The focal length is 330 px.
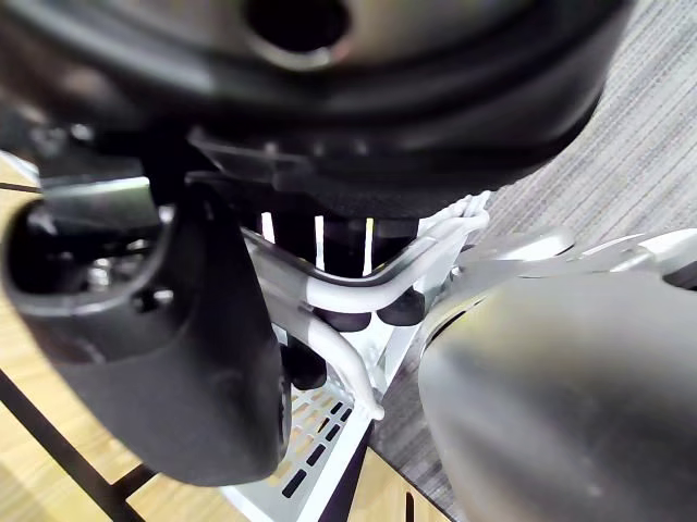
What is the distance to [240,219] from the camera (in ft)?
0.230

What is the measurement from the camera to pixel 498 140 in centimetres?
5.4

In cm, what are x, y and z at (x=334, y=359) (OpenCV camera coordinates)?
(-0.5, 2.6, 9.0)

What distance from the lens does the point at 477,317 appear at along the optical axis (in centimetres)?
9.7

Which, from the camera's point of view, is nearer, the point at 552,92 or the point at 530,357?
the point at 552,92

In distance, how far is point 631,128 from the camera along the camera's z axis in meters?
0.545

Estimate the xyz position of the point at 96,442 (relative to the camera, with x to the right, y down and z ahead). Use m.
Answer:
(-0.187, 0.128, 0.236)

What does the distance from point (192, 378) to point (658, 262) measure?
129 millimetres

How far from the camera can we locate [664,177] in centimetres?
54.2

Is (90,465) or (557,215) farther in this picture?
(557,215)

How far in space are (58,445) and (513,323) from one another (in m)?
0.291

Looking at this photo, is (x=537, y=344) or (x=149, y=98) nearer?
(x=149, y=98)

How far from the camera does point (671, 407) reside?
71 millimetres

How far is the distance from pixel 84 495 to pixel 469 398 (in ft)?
0.855

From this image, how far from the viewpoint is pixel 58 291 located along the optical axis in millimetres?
42

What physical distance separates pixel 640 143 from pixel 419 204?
2.282ft

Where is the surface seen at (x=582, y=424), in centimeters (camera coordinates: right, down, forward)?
(5.5, 3.8, 7.9)

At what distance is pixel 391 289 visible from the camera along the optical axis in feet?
0.290

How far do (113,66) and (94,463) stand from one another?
0.937 ft

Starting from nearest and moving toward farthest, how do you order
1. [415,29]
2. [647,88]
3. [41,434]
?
[415,29] → [41,434] → [647,88]

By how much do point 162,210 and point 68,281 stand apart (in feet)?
0.050

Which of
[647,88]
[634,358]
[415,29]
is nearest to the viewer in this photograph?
[415,29]

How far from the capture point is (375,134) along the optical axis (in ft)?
0.160
